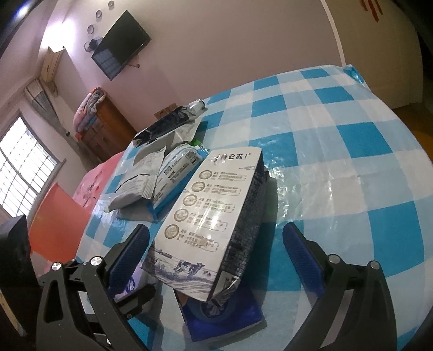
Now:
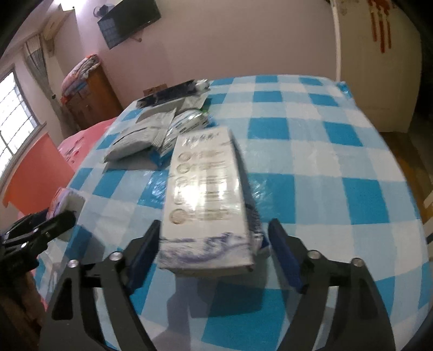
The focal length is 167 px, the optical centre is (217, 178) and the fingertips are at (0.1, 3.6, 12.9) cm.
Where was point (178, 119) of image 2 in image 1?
[167, 160]
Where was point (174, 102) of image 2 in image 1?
[165, 137]
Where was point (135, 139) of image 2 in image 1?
[127, 190]
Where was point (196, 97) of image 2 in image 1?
[189, 125]
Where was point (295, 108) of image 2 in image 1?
[301, 114]
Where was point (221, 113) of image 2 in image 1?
[217, 140]
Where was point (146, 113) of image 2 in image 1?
[140, 154]
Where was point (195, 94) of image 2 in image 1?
[188, 121]
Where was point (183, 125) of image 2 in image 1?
[171, 168]
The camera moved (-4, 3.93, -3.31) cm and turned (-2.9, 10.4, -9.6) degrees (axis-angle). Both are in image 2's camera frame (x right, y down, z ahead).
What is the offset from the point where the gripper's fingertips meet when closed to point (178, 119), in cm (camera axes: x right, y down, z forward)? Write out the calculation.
Same point in image 1: (167, 160)
Lens distortion: small
Corrected for the turn = (167, 160) rotated by (2.9, -10.4, 9.6) degrees = (136, 138)
Disparity in x = 136 − 178 = -42 px
Pixels from centre = 136 − 217 = -81 px
Depth = (focal length × move right − pixels from centre × move ahead) ÷ disparity = (167 × (-4) − (-81) × (-3.31)) ÷ (-42) = (-668 − 268.11) ÷ (-42) = -936.11 ÷ (-42) = 22.3 cm
Right of the camera ≈ -5.6 cm
Down from the camera ≈ -8.5 cm
From the fingertips = (right, down, depth) − fingertips = (-5.6, -8.5, 22.3) − (0.1, 3.6, 12.9) = (-5.7, -12.1, 9.4) cm
Would the fingertips close on that exact spot? no
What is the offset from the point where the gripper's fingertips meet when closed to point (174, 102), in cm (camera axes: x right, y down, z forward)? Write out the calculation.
Same point in image 1: (165, 137)
Lens distortion: large, but it mostly cancels out here
Corrected for the turn = (165, 137) rotated by (2.9, -10.4, 9.6) degrees = (138, 113)
Disparity in x = 138 − 174 = -36 px
Pixels from centre = 138 − 217 = -79 px
Depth = (focal length × move right − pixels from centre × move ahead) ÷ disparity = (167 × (-4) − (-79) × (-3.31)) ÷ (-36) = (-668 − 261.49) ÷ (-36) = -929.49 ÷ (-36) = 25.8 cm
Right of the camera ≈ -7.4 cm
Down from the camera ≈ -13.1 cm
From the fingertips = (right, down, depth) − fingertips = (-7.4, -13.1, 25.8) − (0.1, 3.6, 12.9) = (-7.5, -16.7, 12.9) cm
Would the fingertips close on that exact spot? no
